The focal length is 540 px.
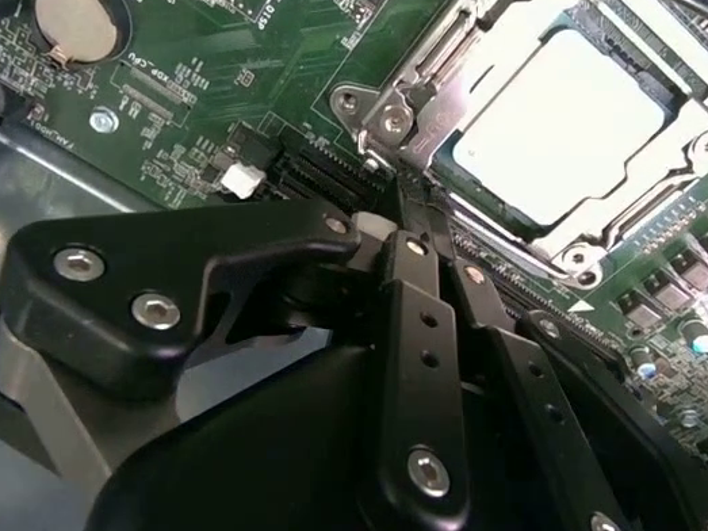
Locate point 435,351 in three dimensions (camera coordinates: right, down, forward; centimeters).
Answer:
(1.3, 1.4, 8.6)

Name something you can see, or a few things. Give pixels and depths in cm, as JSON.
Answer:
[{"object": "thin locking lever", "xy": [678, 0], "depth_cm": 12.0}, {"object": "cpu cover", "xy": [479, 49], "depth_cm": 12.6}, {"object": "coin battery", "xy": [73, 18], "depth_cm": 13.0}, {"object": "green motherboard", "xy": [213, 95], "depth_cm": 14.5}]

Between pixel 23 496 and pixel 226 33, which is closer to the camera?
pixel 226 33

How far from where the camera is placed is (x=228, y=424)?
6.6 centimetres

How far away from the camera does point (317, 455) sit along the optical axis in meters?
0.068

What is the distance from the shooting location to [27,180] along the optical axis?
14.8 cm

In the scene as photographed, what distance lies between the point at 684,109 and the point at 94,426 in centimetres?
14.3

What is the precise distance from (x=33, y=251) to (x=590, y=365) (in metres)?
0.102

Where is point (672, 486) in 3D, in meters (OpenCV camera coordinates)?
(0.050, 0.035, 0.083)

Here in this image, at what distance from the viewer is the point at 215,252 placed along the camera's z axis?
0.087 m

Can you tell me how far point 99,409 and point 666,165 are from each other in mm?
144

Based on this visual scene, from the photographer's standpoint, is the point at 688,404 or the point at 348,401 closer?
the point at 348,401

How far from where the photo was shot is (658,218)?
15.5 cm

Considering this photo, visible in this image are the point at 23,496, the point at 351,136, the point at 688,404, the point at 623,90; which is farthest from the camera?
the point at 23,496

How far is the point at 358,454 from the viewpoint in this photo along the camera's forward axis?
69 millimetres

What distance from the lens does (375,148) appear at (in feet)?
0.476

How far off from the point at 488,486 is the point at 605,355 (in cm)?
12.7

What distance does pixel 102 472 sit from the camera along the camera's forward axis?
6.3cm
